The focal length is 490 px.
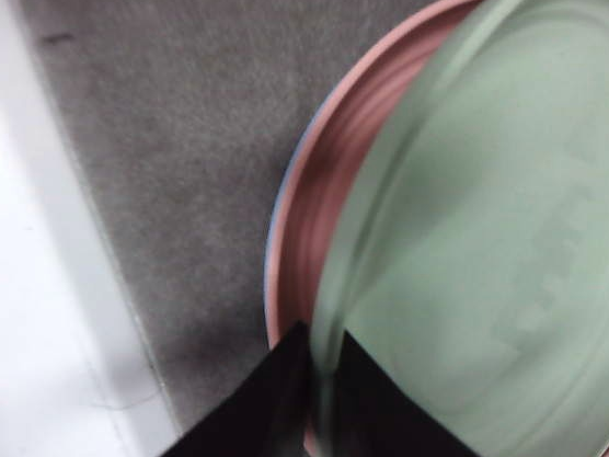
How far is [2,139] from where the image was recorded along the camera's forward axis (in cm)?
15.6

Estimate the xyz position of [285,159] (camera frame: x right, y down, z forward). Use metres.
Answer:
(-0.007, -0.026, 0.182)

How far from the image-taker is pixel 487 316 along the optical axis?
0.165 metres

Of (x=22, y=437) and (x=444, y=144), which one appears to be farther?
(x=22, y=437)

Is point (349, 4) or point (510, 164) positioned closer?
point (510, 164)

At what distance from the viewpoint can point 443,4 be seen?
0.168m

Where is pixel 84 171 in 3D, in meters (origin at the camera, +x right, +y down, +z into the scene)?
(-0.072, -0.019, 0.164)

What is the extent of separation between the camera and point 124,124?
165mm

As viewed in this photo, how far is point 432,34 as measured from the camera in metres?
0.178

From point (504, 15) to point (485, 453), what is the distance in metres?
0.159

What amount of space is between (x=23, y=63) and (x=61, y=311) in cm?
8.0

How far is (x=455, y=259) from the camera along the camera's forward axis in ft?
0.483

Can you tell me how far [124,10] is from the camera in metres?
0.161

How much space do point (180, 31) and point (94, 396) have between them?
12.8 cm

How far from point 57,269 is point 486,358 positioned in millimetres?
148

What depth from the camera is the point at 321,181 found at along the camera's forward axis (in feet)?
0.570

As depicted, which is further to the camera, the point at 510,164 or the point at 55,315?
the point at 55,315
